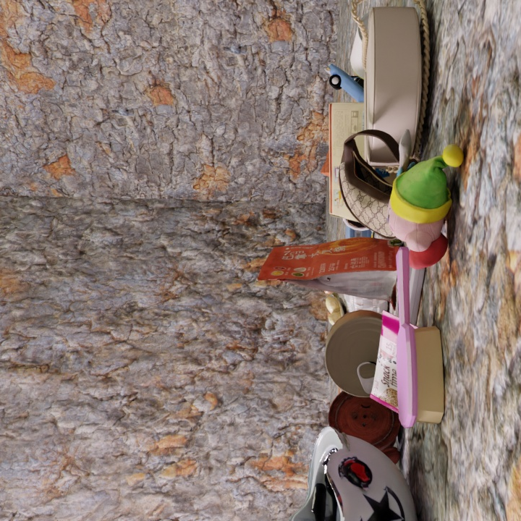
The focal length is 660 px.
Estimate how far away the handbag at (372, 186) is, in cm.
88.7
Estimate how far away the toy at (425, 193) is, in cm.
75.5
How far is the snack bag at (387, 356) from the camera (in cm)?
95.1
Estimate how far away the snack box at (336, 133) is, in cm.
117.2
